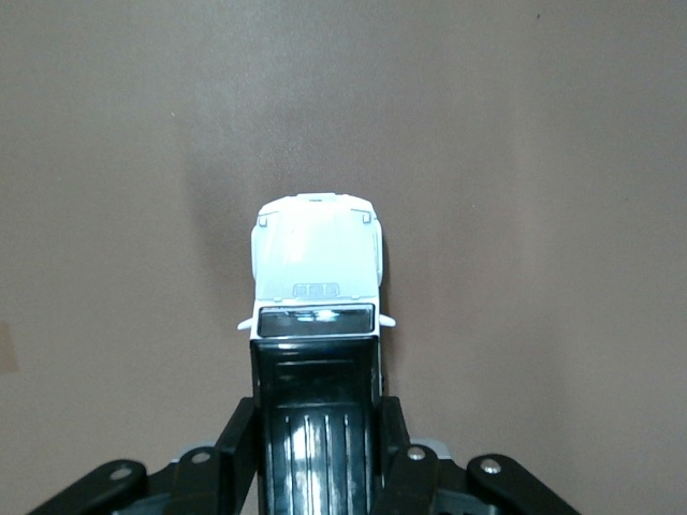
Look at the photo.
Please estimate how far pixel (132,63) lies from pixel (398,371).
Options: 180 millimetres | 317 millimetres | 560 millimetres
180 millimetres
how far is pixel (648,106) from pixel (394,370) in real life
Options: 53 millimetres | 112 millimetres | 163 millimetres | 77 millimetres
163 millimetres
What's the distance to pixel (295,293) from the camera position?
Options: 151 millimetres | 71 millimetres
151 millimetres
How far does pixel (394,370) lie from the point of view of this shot?
Options: 187 millimetres | 711 millimetres | 365 millimetres
187 millimetres
